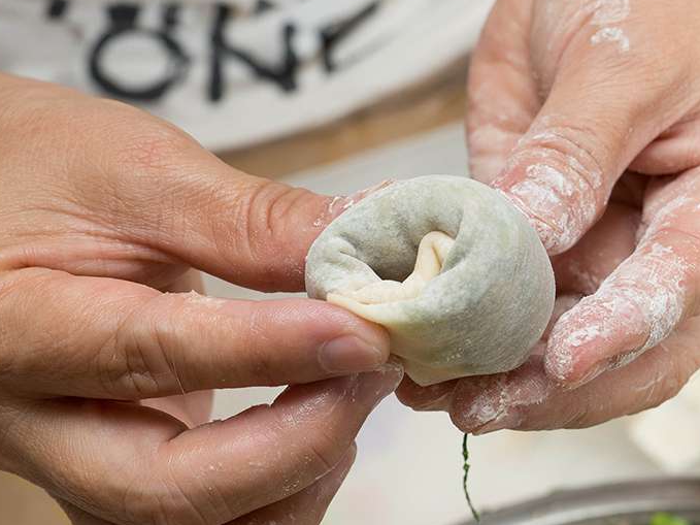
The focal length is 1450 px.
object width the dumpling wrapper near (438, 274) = 4.3 centimeters
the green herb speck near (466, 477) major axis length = 1.8 centimeters
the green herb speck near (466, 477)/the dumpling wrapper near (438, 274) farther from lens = the green herb speck
